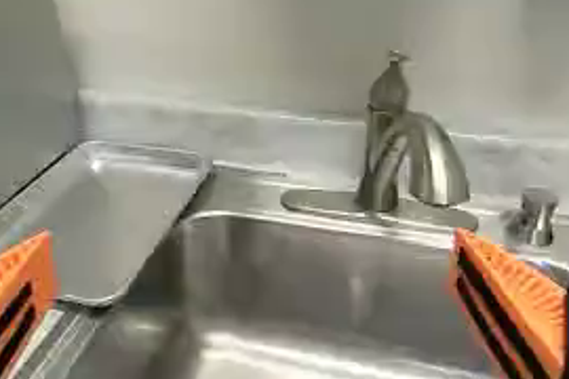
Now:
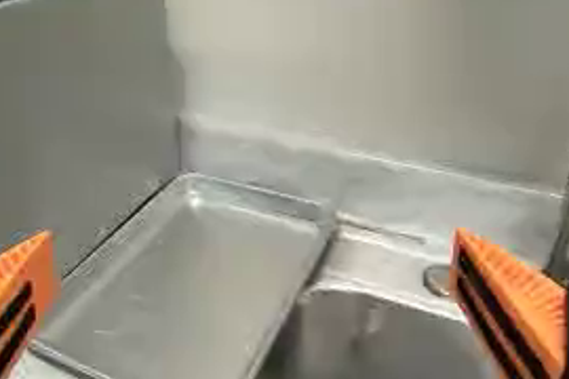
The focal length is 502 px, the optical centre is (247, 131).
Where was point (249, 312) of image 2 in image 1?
[142, 241]
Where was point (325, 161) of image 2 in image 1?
[208, 117]
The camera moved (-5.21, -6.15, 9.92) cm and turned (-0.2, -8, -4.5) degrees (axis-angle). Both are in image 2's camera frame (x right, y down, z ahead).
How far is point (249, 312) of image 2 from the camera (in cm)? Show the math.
In image 1: (142, 241)
Lens distortion: small
Without the rotation = (142, 241) rotated by (0.2, 8, 4.5) degrees = (206, 231)
Shift in y = 231 - 312 = -81 px
Pixels from centre = 231 - 131 = 100 px
Depth = (focal length × move down - pixels from centre × move ahead) / shift = (502 × (-6.15) - 100 × 9.92) / (-81) = (-3087.3 - 992) / (-81) = -4079.3 / (-81) = 50.4 cm
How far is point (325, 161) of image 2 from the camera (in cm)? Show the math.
In image 1: (208, 117)
Lens distortion: small
Without the rotation = (208, 117) rotated by (0.2, 8, 4.5) degrees = (279, 115)
Shift in x = 279 - 325 = -46 px
Pixels from centre = 279 - 247 = 32 px
Depth = (focal length × move right - pixels from centre × move ahead) / shift = (502 × (-5.21) - 32 × 9.92) / (-46) = (-2615.42 - 317.44) / (-46) = -2932.86 / (-46) = 63.8 cm
